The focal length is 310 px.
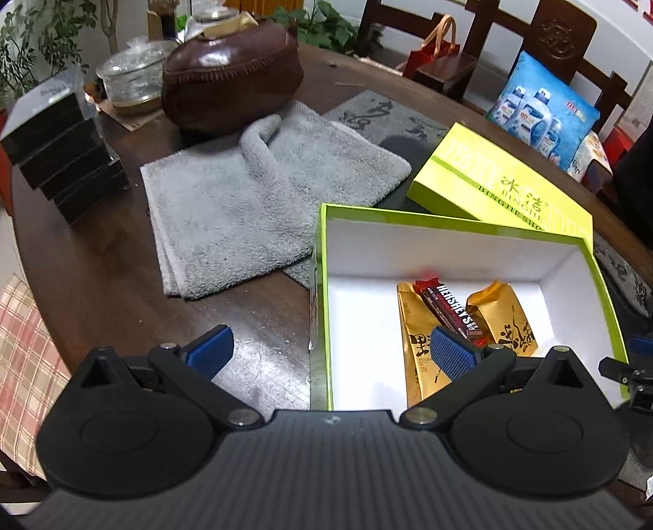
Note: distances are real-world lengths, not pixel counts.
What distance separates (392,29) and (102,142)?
4.967ft

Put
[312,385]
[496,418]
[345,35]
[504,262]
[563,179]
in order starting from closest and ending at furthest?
[496,418]
[312,385]
[504,262]
[563,179]
[345,35]

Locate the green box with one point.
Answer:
(322, 285)

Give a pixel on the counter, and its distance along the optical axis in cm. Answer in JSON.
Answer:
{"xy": [102, 285], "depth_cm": 24.4}

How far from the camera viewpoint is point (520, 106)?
880 millimetres

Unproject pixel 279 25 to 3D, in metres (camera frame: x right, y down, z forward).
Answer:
(-0.073, -0.319, 0.327)

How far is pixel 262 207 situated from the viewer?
12.28 inches

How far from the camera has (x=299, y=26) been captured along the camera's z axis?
127.6cm

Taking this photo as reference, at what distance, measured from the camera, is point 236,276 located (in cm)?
26.4

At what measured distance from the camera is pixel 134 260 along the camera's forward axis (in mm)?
265

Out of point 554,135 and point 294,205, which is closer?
point 294,205

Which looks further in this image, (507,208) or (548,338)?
(507,208)

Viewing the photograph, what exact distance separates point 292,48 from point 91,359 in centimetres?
40.7

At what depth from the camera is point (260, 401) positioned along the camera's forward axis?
0.711ft

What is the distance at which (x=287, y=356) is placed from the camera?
24.1 centimetres

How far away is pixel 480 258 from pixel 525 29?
4.014 ft

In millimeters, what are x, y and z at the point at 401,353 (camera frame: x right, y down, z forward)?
(61, 86, 253)

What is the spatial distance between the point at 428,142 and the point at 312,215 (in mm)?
255

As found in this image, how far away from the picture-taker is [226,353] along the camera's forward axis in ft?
0.407
